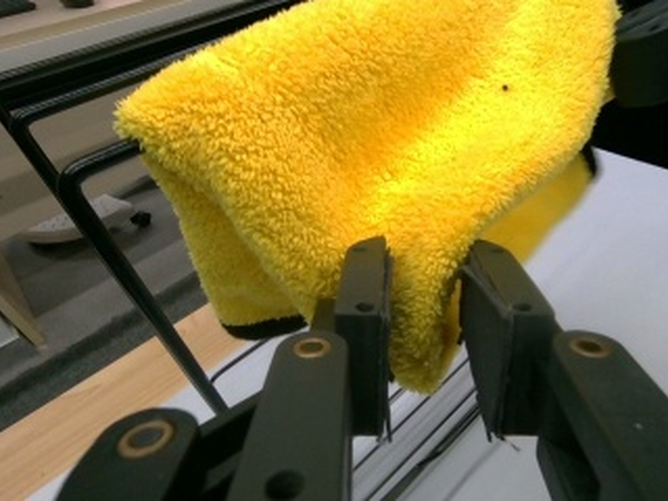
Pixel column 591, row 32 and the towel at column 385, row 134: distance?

6.8 centimetres

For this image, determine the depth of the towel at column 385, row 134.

12.5 centimetres

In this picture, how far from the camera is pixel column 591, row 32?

12.4 centimetres

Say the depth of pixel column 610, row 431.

5.0 centimetres

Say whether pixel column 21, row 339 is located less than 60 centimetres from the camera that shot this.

no

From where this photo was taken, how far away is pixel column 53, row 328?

141.8 centimetres

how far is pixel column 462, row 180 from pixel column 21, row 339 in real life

152.3 centimetres

